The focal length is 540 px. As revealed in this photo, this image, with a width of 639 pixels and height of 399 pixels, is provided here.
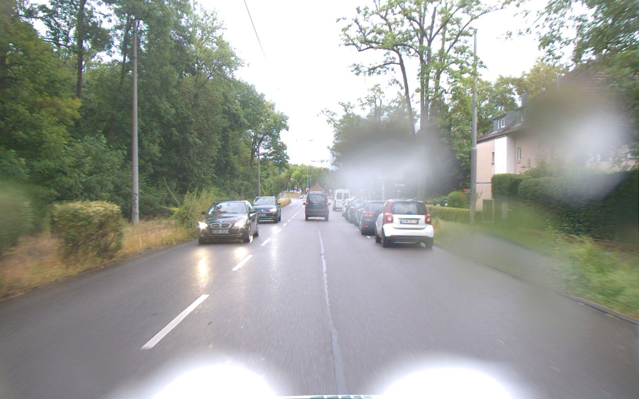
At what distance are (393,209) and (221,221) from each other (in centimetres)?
601

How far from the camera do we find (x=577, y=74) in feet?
56.4

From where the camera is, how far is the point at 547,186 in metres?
20.1

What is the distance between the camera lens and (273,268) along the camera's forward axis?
11734mm

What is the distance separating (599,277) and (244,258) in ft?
26.3

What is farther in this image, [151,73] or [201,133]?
[201,133]

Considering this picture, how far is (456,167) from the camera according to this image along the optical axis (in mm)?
58751

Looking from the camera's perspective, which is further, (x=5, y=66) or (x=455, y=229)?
(x=5, y=66)

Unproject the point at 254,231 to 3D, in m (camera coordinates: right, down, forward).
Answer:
(-2.62, 1.24, 20.01)

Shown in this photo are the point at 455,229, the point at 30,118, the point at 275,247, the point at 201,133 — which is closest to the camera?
the point at 275,247

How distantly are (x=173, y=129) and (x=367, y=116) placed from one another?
20.8 meters

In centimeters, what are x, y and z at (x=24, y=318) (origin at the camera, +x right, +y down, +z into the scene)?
(-398, 154, 713)

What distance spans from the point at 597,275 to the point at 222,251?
32.5 ft

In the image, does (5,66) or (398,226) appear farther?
(5,66)

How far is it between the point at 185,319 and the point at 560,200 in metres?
16.1

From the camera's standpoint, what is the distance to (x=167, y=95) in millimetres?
37222

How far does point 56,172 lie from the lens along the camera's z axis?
2208 cm

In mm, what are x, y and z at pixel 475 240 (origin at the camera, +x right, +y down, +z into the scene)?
(4293, 1215, 15329)

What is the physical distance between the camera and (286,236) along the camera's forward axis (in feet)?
69.1

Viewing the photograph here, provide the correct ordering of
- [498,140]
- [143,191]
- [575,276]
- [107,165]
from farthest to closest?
[498,140] → [143,191] → [107,165] → [575,276]

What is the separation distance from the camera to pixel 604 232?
641 inches

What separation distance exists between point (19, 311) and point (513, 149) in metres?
37.6

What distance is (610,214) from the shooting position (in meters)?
16.0
